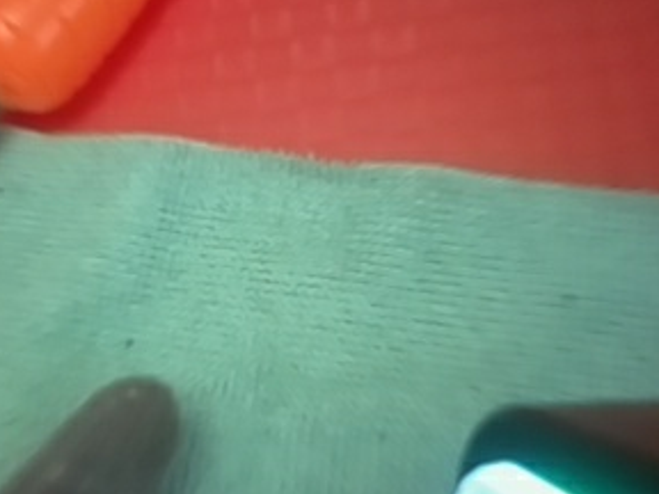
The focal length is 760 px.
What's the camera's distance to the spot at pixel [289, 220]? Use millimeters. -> The camera is 148 millimeters from the spot at pixel [289, 220].
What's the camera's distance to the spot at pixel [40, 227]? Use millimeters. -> The camera is 148 millimeters from the spot at pixel [40, 227].
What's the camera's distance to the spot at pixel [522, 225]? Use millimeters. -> The camera is 145 millimeters from the spot at pixel [522, 225].
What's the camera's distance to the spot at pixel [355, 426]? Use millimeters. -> The camera is 136 millimeters from the spot at pixel [355, 426].
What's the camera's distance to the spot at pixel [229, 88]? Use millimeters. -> The camera is 155 millimeters from the spot at pixel [229, 88].
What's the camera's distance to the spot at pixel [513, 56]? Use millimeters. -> The camera is 155 millimeters from the spot at pixel [513, 56].
